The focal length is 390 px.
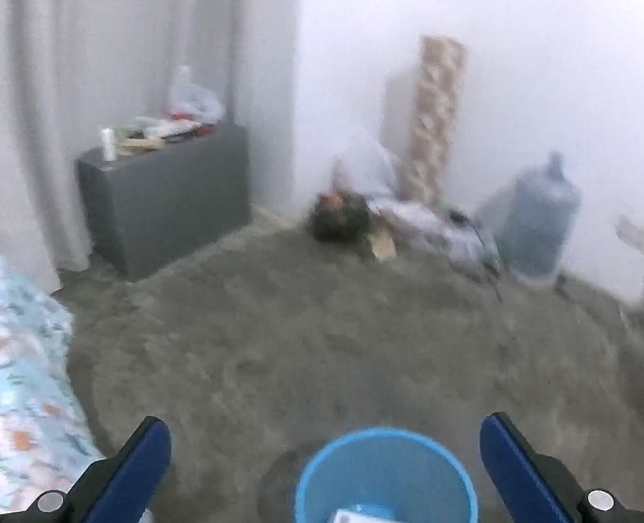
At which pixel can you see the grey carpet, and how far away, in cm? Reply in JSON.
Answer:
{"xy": [317, 330], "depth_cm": 97.0}

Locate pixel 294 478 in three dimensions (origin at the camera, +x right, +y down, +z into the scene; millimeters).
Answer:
(-51, 389, 620)

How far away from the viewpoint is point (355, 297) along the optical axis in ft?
3.628

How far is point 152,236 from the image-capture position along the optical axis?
4.024ft

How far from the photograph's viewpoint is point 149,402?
73.7 centimetres

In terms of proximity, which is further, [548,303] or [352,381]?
[548,303]

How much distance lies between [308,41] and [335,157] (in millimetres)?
517

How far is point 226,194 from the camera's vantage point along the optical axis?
1.421 metres

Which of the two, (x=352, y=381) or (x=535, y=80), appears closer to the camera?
(x=352, y=381)

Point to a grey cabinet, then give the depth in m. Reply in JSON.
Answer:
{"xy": [167, 199], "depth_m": 1.223}

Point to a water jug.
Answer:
(539, 218)

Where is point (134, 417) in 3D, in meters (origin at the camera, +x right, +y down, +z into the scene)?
(-0.398, 0.314, 0.698)

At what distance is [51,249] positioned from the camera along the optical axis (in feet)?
3.770

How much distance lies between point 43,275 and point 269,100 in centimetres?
101.3

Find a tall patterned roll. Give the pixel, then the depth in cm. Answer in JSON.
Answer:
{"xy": [436, 118], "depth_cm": 135.8}

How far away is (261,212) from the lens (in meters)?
1.534

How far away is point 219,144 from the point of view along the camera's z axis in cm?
130.4

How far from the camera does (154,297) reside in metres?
1.046

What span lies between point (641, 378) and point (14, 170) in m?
2.061

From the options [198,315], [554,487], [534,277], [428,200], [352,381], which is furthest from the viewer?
[428,200]

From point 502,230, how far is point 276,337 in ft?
2.917
